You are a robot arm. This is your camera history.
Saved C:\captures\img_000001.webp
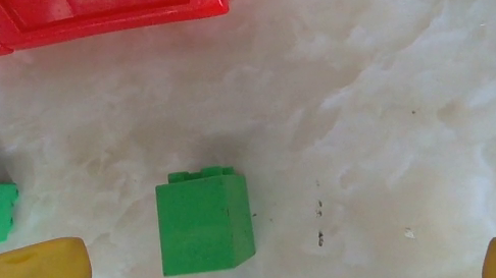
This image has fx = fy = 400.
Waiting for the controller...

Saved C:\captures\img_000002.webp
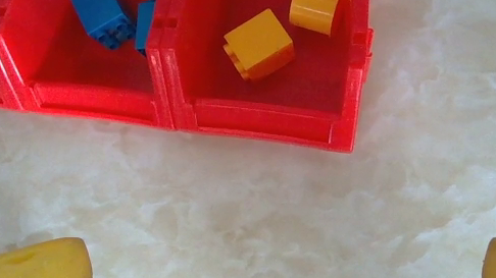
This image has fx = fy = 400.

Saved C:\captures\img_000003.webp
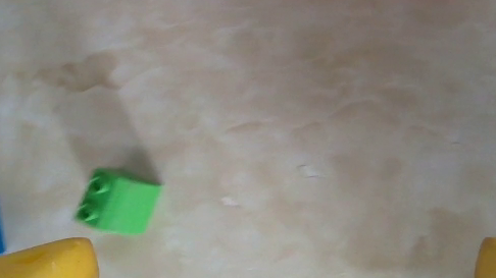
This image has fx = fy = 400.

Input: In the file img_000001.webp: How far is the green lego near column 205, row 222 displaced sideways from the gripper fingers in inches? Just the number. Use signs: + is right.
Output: -1.3
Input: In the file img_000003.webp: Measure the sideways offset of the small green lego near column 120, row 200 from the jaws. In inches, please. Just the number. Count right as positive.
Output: -3.7
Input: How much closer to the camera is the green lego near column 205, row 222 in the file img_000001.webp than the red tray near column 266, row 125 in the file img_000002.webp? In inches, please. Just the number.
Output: 3.7
